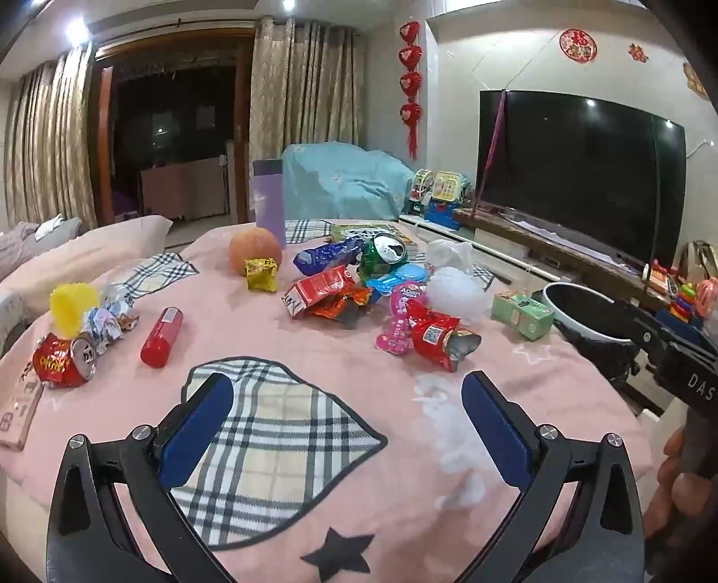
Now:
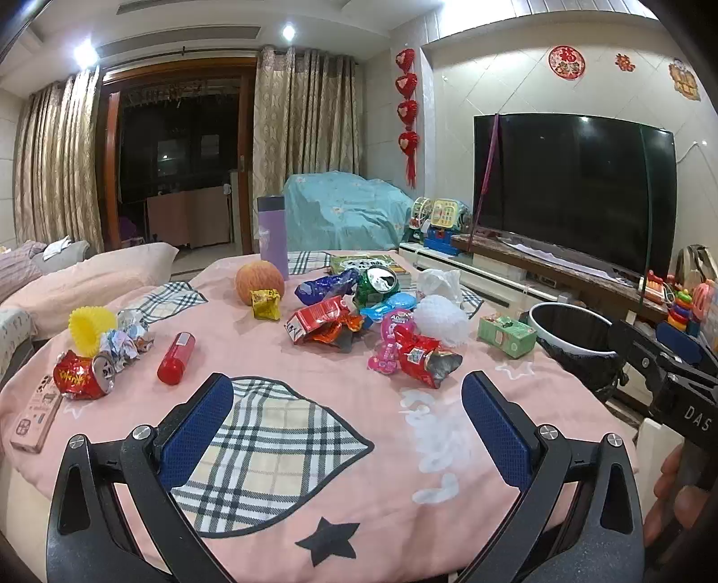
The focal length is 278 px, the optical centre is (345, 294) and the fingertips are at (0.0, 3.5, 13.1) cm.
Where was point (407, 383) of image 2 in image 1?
[421, 366]
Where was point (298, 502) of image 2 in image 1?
[302, 509]
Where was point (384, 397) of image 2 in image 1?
[396, 382]
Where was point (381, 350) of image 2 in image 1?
[390, 327]
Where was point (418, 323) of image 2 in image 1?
[431, 297]
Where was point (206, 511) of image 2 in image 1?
[196, 520]
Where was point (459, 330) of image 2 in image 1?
[476, 307]
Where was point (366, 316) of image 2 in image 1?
[374, 289]
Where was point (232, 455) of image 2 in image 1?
[223, 452]
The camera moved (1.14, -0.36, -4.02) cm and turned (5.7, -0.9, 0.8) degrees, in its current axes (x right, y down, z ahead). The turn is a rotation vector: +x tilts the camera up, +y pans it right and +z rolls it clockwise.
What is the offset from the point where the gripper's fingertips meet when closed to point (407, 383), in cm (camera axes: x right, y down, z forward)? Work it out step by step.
Same point in image 1: (421, 366)
Lens distortion: small
Without the rotation = (421, 366) rotated by (-5.7, 0.9, -0.8) degrees = (429, 396)
Parallax in x = 429 − 407 = 22 px
Pixels from centre = 429 − 345 = 84 px
Depth = (focal length × move right − pixels from centre × move ahead) / parallax = (278 × 1.14 − 84 × (-4.02)) / 22 = (316.92 − (-337.68)) / 22 = 654.6 / 22 = 29.8 cm
Right of the camera ≈ 7.1 cm
Down from the camera ≈ 10.1 cm
Offset = (right, down, depth) − fingertips = (7.1, 10.1, 29.8) − (0.0, 3.5, 13.1) = (7.1, 6.6, 16.7) cm
Would closing now pinch that exact spot? no
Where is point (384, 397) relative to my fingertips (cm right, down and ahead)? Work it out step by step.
Same point in image 1: (396, 382)
Lens distortion: small
Without the rotation = (396, 382) rotated by (-5.7, 0.9, -0.8) degrees = (404, 413)
Parallax in x = 404 − 384 = 20 px
Pixels from centre = 404 − 345 = 59 px
Depth = (focal length × move right − pixels from centre × move ahead) / parallax = (278 × 1.14 − 59 × (-4.02)) / 20 = (316.92 − (-237.18)) / 20 = 554.1 / 20 = 27.7 cm
Right of the camera ≈ 4.1 cm
Down from the camera ≈ 10.8 cm
Offset = (right, down, depth) − fingertips = (4.1, 10.8, 27.7) − (0.0, 3.5, 13.1) = (4.1, 7.3, 14.6) cm
Would closing now pinch that exact spot? no
